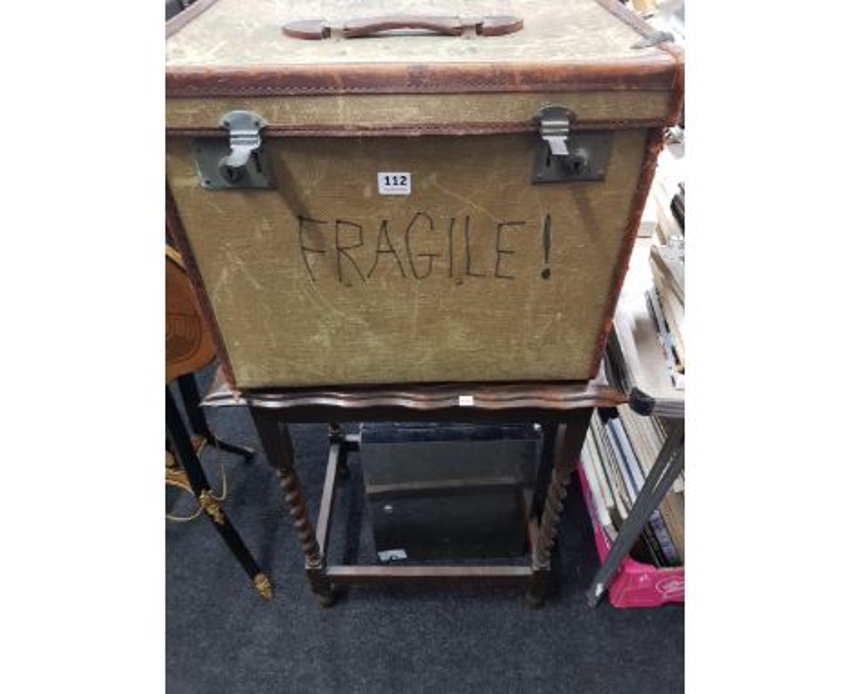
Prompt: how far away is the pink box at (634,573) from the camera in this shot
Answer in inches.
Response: 49 inches

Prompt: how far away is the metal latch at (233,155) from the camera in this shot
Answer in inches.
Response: 25 inches

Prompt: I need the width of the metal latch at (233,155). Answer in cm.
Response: 8 centimeters

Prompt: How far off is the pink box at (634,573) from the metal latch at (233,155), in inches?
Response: 37 inches

